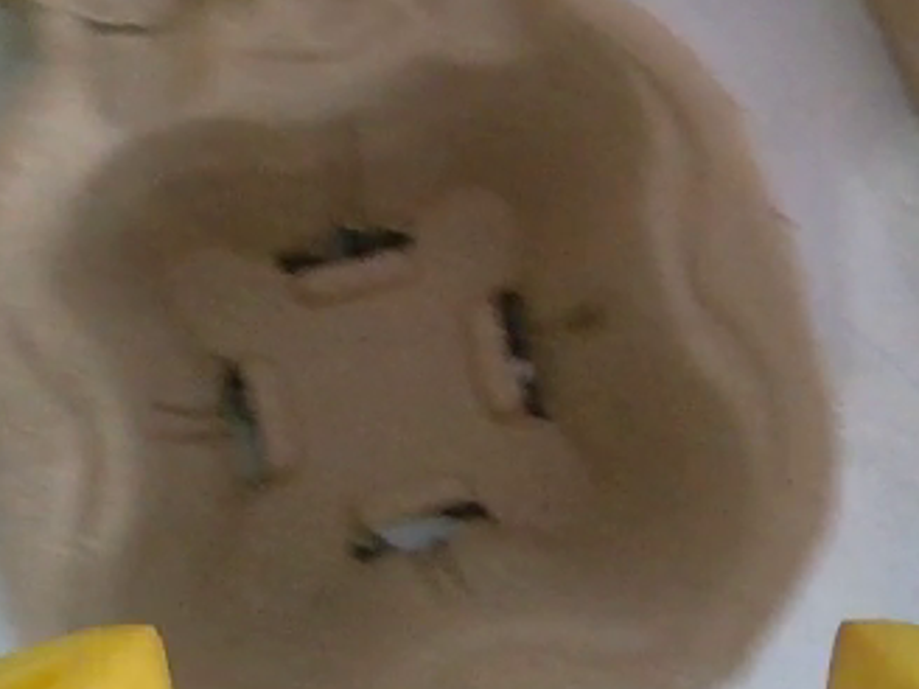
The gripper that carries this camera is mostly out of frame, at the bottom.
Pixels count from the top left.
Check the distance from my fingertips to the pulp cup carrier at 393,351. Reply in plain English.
Measured at the fingertips, my distance to the pulp cup carrier at 393,351 is 8.7 centimetres.
